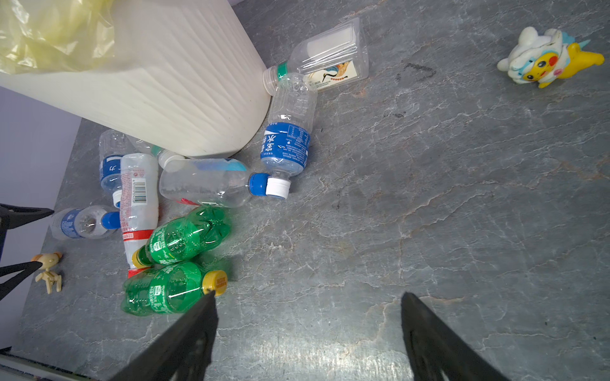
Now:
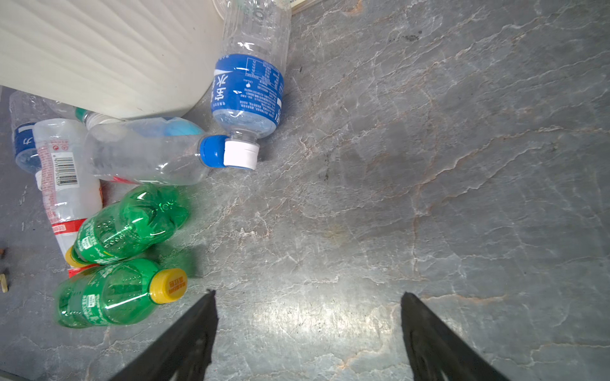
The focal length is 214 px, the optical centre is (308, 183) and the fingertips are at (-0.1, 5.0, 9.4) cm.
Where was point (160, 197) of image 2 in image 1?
[214, 215]
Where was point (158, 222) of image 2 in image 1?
[212, 233]
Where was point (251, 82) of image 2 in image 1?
[291, 141]
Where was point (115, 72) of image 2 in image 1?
[198, 128]
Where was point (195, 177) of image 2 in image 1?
[238, 202]
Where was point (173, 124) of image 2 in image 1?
[230, 163]
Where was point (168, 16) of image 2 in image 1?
[238, 95]
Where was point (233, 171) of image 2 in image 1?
[267, 199]
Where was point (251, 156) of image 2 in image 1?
[285, 188]
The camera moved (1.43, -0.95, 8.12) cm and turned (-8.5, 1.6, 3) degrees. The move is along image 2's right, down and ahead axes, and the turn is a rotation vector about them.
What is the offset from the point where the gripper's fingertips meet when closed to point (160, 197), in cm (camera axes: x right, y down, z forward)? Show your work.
Same point in image 1: (214, 215)
Lens distortion: small
With the camera's turn undone = (214, 215) rotated by (8.5, -1.6, -3) degrees = (209, 188)
Shift in x = 209 − 160 = 49 px
Pixels from centre = 209 − 308 = -99 px
Depth = (focal length × move right − pixels from centre × move ahead) ÷ shift = (214 × 1.43 − (-99) × 8.12) ÷ 49 = (306.02 − (-803.88)) ÷ 49 = 1109.9 ÷ 49 = 22.7 cm
Right of the camera = (x − centre x) × depth ÷ focal length = (160 − 308) × 22.7 ÷ 214 = -15.7 cm
Down from the camera = (y − centre y) × depth ÷ focal length = (197 − 183) × 22.7 ÷ 214 = 1.5 cm
From the fingertips = (right, down, depth) − fingertips = (-15.7, 1.5, 22.7) − (-0.1, 5.0, 9.4) = (-15.6, -3.5, 13.3) cm
Between the fingers? no
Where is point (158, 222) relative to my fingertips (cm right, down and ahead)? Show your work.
Same point in image 1: (212, 233)
Lens distortion: small
With the camera's turn undone = (212, 233) rotated by (8.5, -1.6, -3) degrees = (209, 206)
Shift in x = 209 − 158 = 51 px
Pixels from centre = 209 − 308 = -99 px
Depth = (focal length × move right − pixels from centre × move ahead) ÷ shift = (214 × 1.43 − (-99) × 8.12) ÷ 51 = (306.02 − (-803.88)) ÷ 51 = 1109.9 ÷ 51 = 21.8 cm
Right of the camera ≈ -15.4 cm
Down from the camera ≈ 3.8 cm
From the fingertips = (right, down, depth) − fingertips = (-15.4, 3.8, 21.8) − (-0.1, 5.0, 9.4) = (-15.3, -1.2, 12.4) cm
Between the fingers? no
